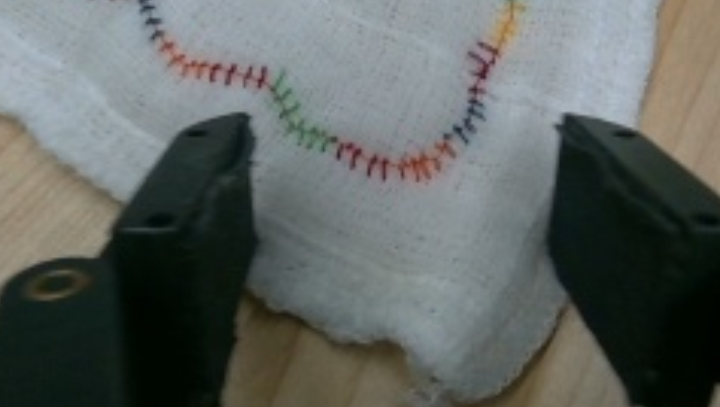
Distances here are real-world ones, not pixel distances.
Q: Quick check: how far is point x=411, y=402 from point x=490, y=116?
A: 4.6 centimetres
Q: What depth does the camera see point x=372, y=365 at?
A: 10.4 centimetres
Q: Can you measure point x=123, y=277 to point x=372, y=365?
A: 4.5 centimetres
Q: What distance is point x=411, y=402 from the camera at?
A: 10.2 centimetres
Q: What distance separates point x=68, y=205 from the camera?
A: 11.1 centimetres
